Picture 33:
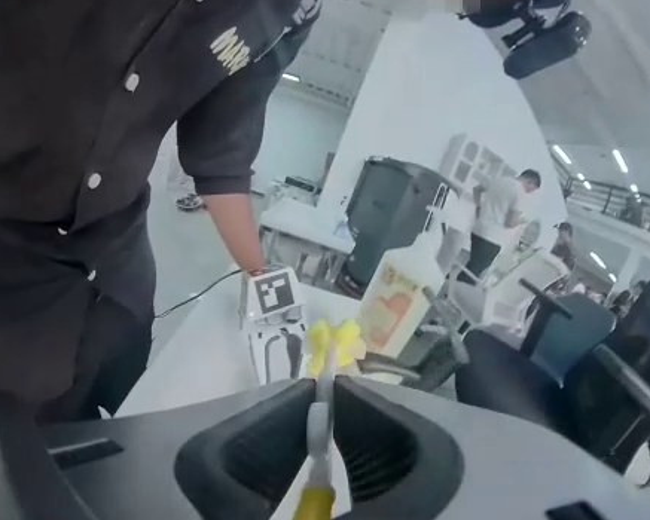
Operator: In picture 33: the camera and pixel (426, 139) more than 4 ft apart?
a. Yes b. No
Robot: a
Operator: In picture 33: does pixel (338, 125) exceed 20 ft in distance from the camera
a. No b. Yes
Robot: a
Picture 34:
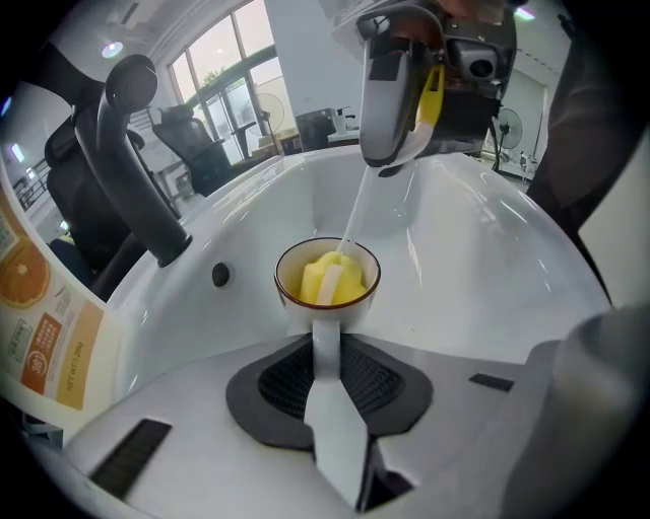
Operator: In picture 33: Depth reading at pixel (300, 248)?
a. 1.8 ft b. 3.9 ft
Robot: b
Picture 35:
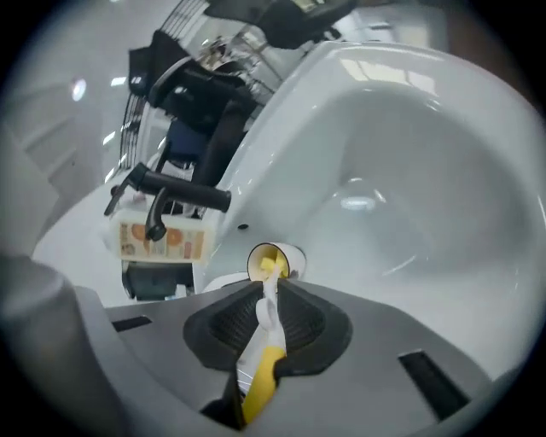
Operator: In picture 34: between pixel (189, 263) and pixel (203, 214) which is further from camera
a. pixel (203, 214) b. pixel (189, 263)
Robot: a
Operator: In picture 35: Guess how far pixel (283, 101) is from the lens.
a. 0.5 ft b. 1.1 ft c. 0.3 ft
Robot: a
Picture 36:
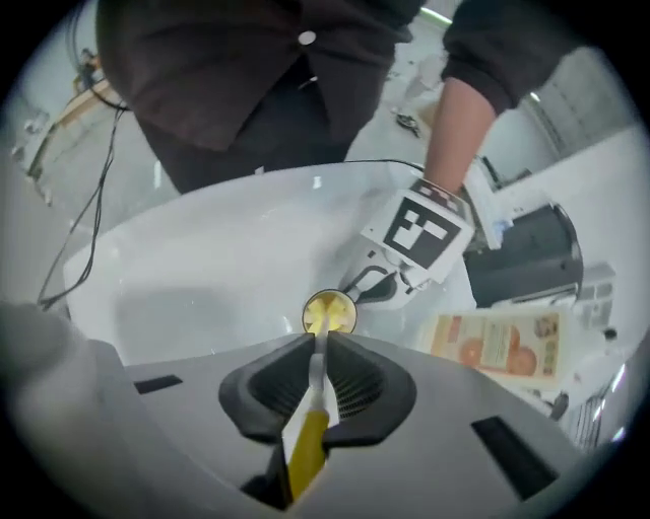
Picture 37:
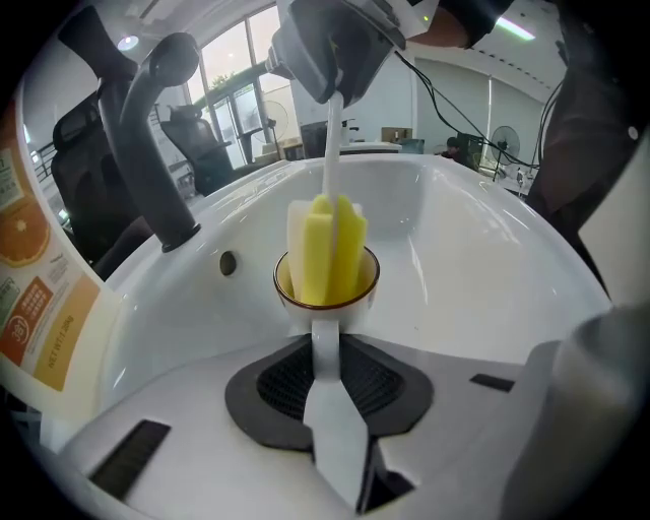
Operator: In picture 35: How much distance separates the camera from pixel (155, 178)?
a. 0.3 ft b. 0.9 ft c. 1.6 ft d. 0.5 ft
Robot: d
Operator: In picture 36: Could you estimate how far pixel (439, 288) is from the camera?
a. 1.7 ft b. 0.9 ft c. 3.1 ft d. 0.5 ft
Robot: b
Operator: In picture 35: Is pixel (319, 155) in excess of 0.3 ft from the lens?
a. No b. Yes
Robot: b
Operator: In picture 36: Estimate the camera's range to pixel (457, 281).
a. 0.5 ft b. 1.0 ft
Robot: b
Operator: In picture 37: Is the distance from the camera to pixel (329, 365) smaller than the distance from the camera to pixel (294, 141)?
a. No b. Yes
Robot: b
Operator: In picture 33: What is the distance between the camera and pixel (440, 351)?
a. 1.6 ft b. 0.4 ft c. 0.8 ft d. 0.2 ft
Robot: c
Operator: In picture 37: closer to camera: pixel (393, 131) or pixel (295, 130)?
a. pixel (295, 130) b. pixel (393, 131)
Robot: b
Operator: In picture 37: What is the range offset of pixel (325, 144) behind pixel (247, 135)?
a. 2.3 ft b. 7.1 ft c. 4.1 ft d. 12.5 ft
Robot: c
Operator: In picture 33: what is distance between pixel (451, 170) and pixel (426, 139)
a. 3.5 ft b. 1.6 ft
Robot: b
